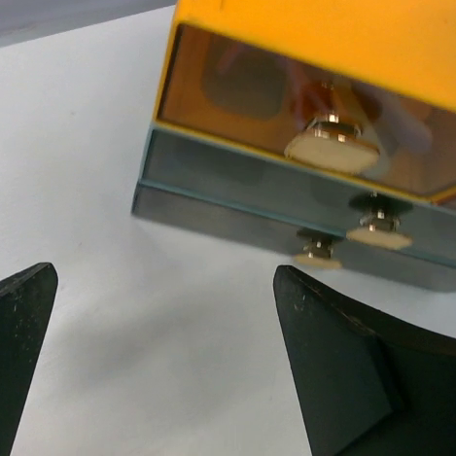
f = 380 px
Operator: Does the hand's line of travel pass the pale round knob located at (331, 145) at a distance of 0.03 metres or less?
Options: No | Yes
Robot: No
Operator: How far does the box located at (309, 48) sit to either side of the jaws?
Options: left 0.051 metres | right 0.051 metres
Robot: right 0.051 metres
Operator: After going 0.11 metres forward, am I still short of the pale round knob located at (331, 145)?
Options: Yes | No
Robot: No
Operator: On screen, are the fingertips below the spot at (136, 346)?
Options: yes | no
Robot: no
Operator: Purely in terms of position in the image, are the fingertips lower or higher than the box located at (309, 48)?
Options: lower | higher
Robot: lower
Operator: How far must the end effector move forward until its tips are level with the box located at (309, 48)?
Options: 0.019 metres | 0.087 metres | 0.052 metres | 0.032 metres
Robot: 0.052 metres
